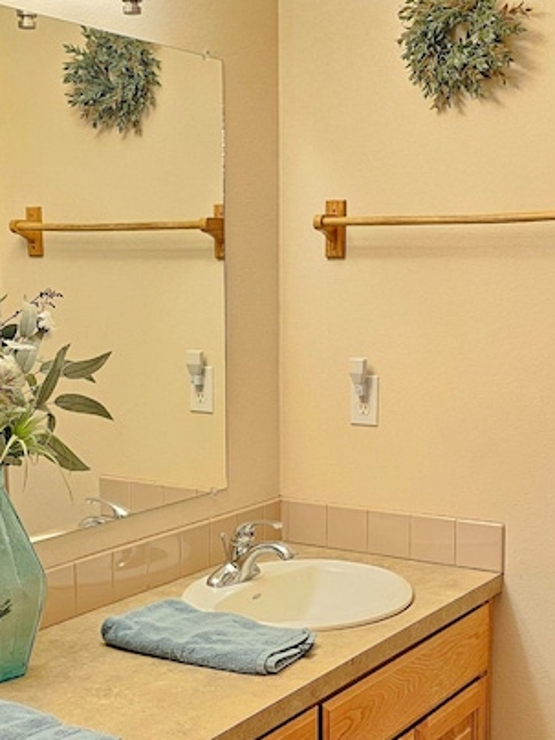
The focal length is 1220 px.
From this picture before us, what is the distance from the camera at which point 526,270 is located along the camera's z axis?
2518 millimetres

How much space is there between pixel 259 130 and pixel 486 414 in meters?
0.80

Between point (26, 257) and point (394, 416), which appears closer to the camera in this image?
point (26, 257)

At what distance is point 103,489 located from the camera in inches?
90.9

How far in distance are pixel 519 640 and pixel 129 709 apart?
1.09 metres

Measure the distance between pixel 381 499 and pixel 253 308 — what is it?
20.2 inches

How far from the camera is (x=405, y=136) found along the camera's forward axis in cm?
265

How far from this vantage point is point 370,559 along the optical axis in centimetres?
267

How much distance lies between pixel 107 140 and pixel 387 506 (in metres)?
1.00

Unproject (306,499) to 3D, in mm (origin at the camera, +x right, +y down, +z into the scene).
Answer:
(68, 302, 2828)

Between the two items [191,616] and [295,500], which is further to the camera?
[295,500]

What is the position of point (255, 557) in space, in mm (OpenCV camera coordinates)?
(-45, 380, 2448)

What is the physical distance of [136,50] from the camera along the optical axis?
7.79 feet

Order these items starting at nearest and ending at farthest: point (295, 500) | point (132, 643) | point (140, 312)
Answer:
point (132, 643)
point (140, 312)
point (295, 500)

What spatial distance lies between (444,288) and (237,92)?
61 cm

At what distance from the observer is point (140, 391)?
241 cm

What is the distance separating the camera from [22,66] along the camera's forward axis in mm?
2141

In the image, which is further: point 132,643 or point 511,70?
point 511,70

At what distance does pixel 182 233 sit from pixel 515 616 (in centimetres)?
107

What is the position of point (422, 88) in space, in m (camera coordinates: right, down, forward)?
(0.30, -0.58, 2.61)

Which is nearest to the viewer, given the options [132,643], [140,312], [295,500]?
[132,643]

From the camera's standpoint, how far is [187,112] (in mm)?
2515

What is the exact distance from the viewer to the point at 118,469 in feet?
7.70
